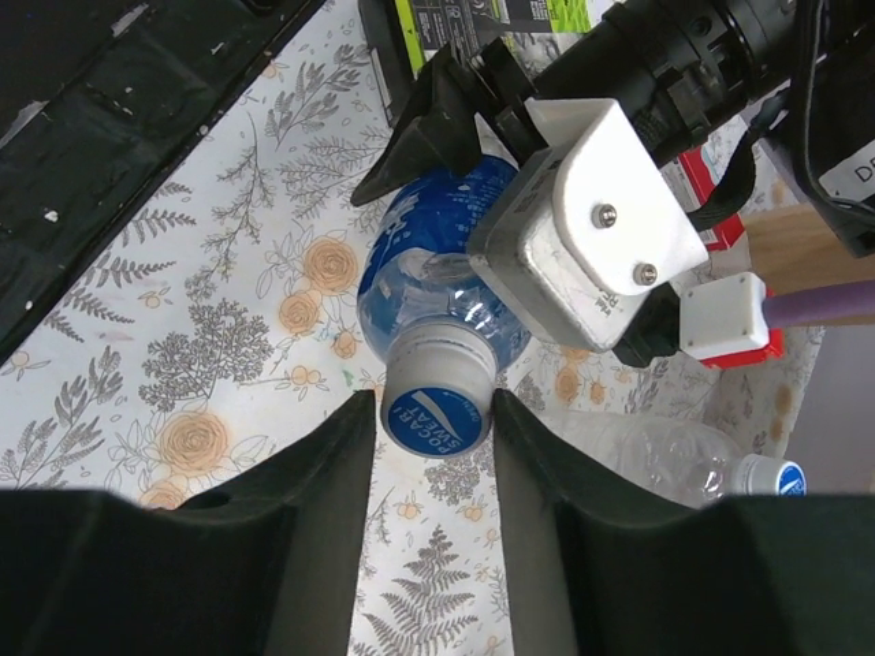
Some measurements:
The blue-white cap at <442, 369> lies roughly 17 mm from the fingertips.
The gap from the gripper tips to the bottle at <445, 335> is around 19 mm.
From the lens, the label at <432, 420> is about 138 mm away.
